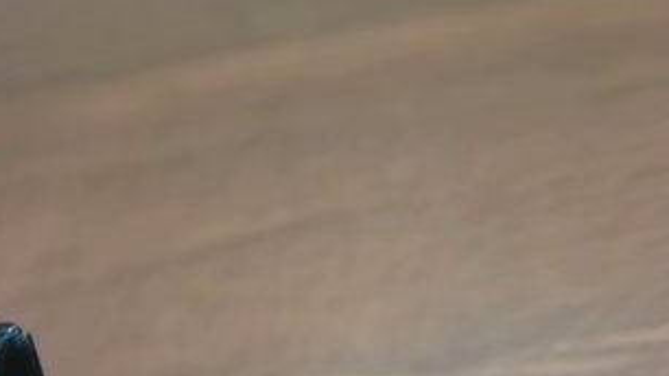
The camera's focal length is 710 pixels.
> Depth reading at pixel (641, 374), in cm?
30.1 centimetres
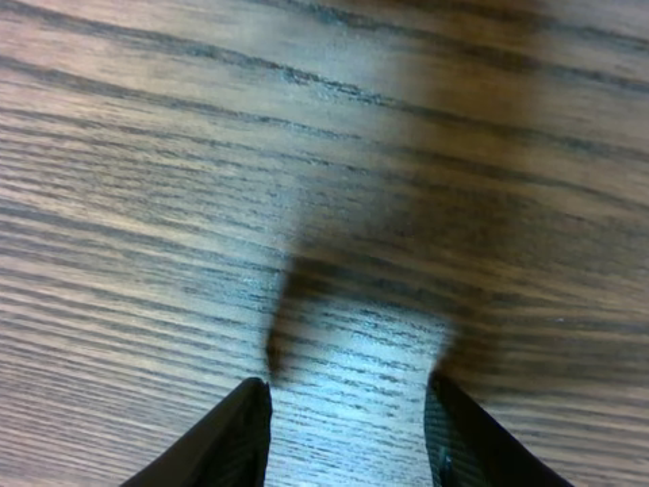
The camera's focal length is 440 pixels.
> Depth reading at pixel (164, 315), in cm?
9.9 centimetres
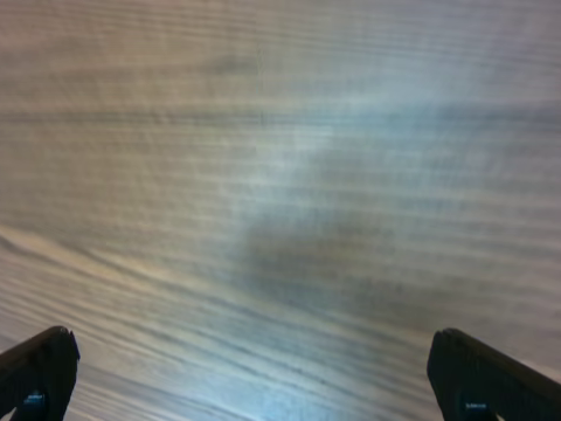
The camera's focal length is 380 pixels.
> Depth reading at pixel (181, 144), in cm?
20.7 centimetres
